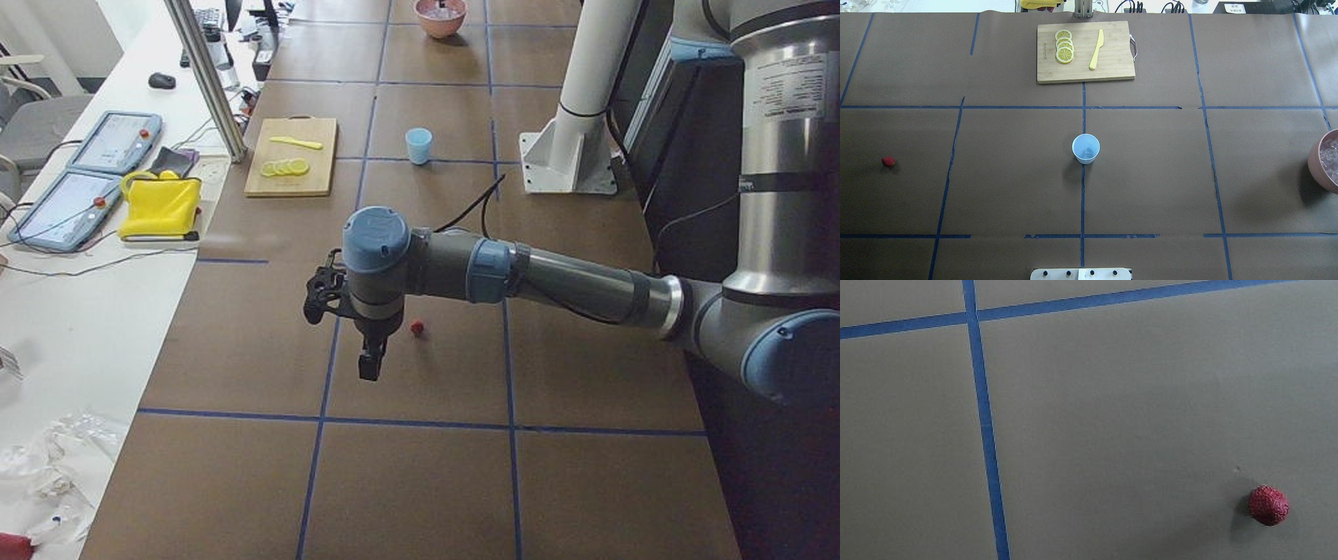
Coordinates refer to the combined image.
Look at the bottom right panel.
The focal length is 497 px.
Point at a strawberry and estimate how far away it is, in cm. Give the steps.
Location: (1267, 505)
Edges: (1260, 522), (1275, 489)
Size in pixels = sqrt((1275 - 1260)**2 + (522 - 489)**2) = 36 px
Physical size ~ 2.9 cm
Depth = focal length * physical size / size in pixels = 497 * 2.9 / 36 = 40.0 cm
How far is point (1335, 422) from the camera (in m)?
0.427
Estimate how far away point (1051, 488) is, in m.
0.414
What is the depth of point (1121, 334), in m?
0.426
